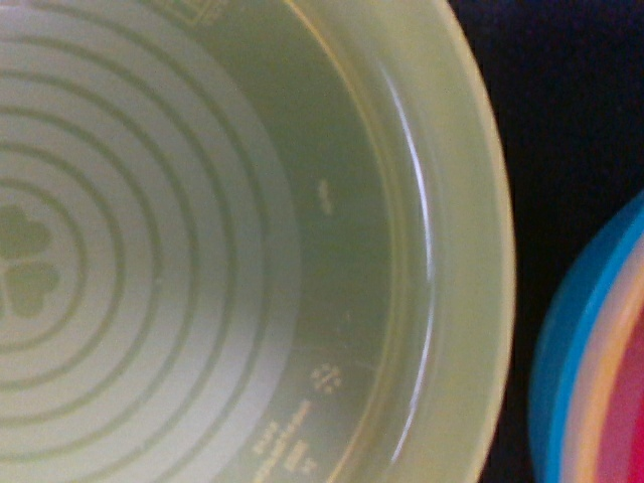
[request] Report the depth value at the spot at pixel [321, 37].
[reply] about 11.5 centimeters
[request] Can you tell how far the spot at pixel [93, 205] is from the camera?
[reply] about 11.7 centimeters
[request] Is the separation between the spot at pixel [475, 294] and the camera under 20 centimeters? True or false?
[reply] true
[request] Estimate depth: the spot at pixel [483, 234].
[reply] about 10.3 centimeters
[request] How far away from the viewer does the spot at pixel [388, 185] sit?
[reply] about 11.5 centimeters
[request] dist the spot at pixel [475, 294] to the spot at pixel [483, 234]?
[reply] about 1.0 centimeters
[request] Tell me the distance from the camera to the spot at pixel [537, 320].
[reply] about 11.7 centimeters
